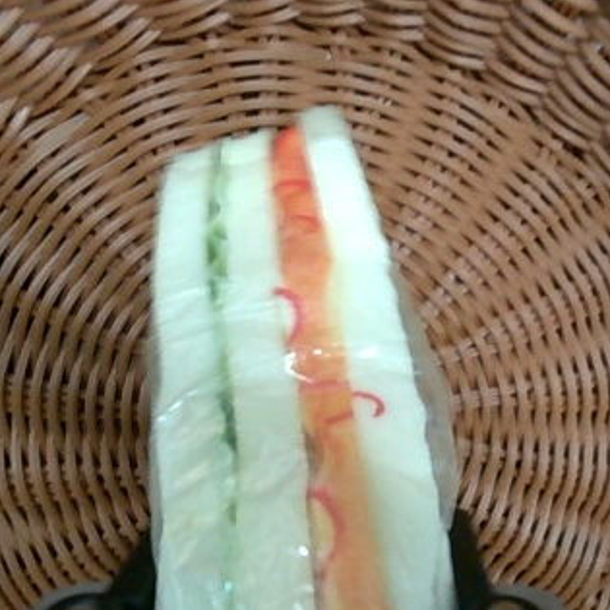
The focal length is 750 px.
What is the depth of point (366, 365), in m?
0.134
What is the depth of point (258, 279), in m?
0.140
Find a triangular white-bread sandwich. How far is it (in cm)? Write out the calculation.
Position in the image: (301, 488)
Edge pixels: (152, 432), (450, 432)
Apparent size = 450 - 152 = 298 px
Actual size ≈ 5.2 cm
Distance from the camera = focal length · actual size / apparent size = 750 · 5.2 / 298 = 13.1 cm
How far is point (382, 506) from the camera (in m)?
0.124
